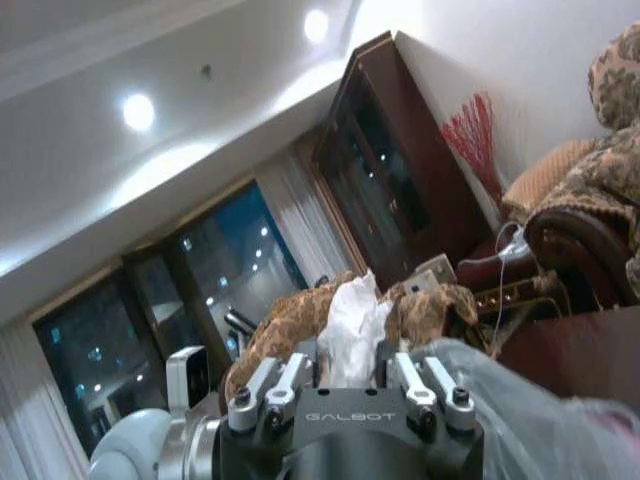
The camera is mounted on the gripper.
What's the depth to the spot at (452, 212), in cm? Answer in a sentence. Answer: The z-distance from the camera to the spot at (452, 212) is 275.5 cm.
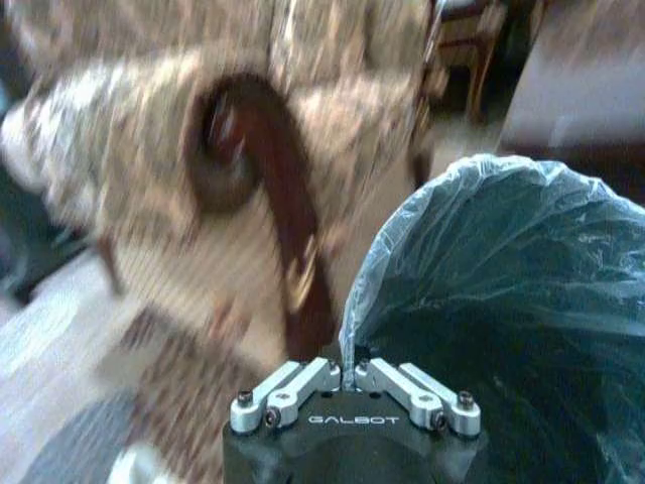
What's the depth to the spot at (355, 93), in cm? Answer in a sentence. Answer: The z-distance from the camera to the spot at (355, 93) is 108.4 cm.
